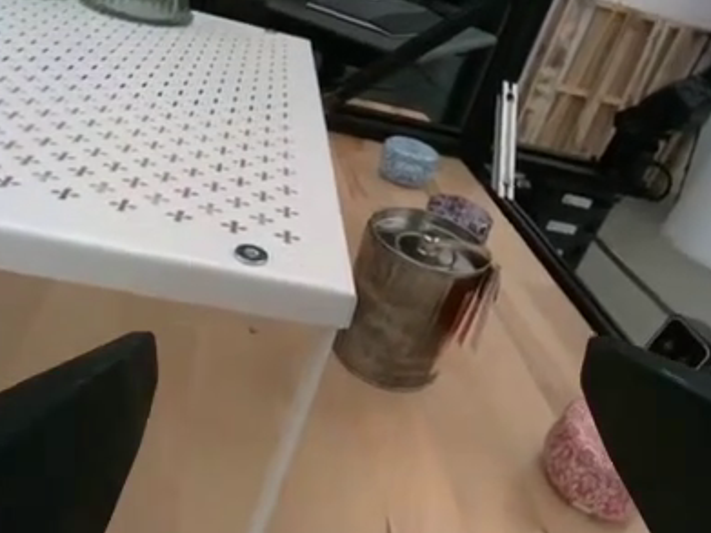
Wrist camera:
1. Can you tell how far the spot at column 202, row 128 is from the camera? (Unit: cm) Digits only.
22.6
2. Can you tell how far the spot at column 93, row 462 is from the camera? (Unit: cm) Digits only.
8.2
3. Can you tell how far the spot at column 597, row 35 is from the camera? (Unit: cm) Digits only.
352.9
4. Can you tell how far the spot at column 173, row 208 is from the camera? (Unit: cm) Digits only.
16.8
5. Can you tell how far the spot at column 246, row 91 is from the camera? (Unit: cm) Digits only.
27.9
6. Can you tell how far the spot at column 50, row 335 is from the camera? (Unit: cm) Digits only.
31.9
